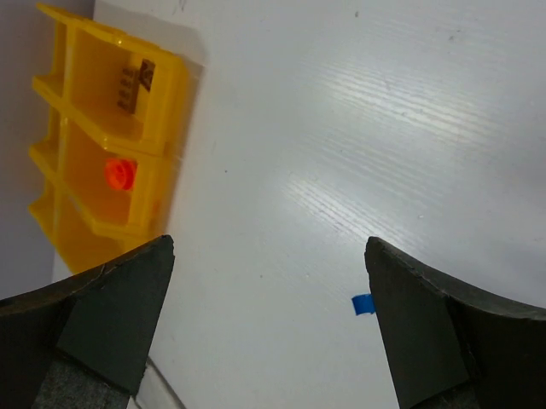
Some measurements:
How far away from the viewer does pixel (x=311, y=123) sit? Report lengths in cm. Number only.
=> 31
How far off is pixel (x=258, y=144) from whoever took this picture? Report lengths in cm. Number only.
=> 35
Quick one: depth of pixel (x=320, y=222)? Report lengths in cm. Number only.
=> 32
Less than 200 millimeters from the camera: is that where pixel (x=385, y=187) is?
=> No.
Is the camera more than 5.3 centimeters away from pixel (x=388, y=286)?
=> Yes.
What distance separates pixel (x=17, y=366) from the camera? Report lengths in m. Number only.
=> 0.06
